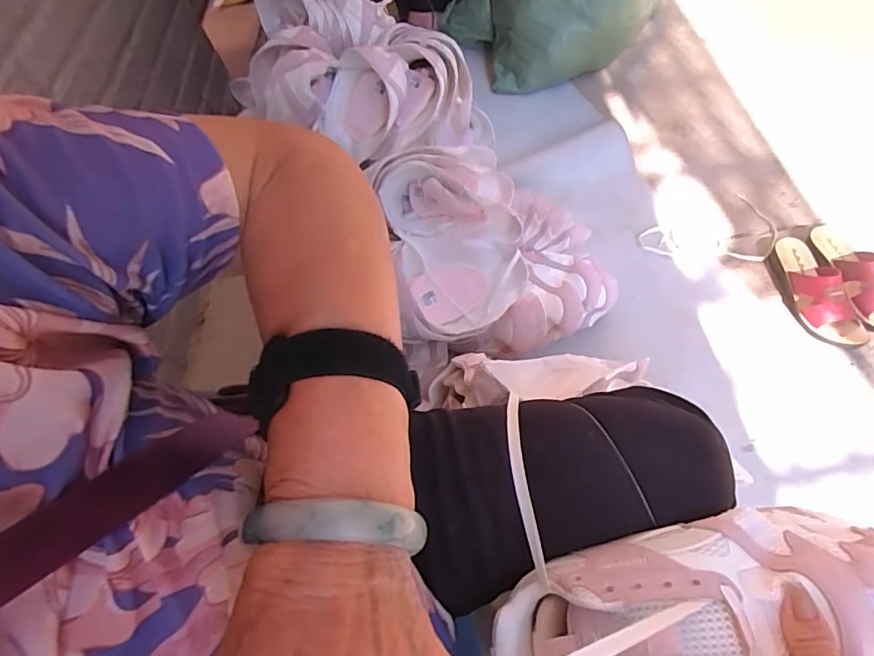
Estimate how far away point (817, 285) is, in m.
0.866
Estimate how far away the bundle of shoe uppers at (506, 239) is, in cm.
77.0
